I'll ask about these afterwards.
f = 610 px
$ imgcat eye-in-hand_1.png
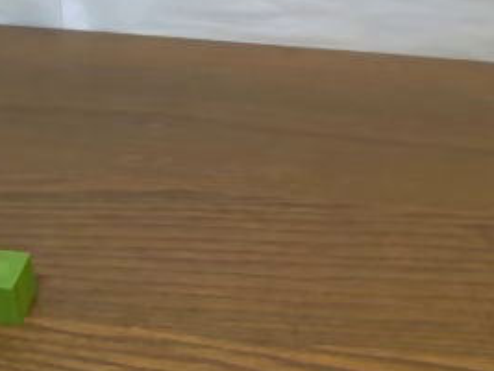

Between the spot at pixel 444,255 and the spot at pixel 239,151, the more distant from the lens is the spot at pixel 239,151.
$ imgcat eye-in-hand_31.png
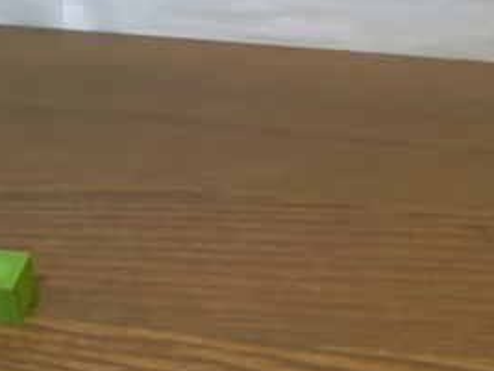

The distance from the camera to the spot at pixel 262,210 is 40.6 cm.
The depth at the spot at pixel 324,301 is 34.3 cm.
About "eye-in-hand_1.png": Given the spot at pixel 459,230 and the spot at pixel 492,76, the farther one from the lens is the spot at pixel 492,76.
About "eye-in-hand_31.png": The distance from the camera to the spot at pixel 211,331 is 32.1 cm.
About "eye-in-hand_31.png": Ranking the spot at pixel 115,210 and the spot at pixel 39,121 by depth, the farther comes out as the spot at pixel 39,121.
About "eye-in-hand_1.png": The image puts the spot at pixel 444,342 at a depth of 32.6 cm.
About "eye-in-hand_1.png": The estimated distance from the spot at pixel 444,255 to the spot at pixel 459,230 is 2.9 cm.
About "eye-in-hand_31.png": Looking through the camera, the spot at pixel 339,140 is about 48.6 cm away.
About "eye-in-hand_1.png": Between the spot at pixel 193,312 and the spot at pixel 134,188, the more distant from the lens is the spot at pixel 134,188.
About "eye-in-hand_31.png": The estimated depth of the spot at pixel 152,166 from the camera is 44.0 cm.
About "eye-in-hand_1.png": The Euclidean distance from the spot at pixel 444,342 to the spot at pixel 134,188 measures 21.9 cm.
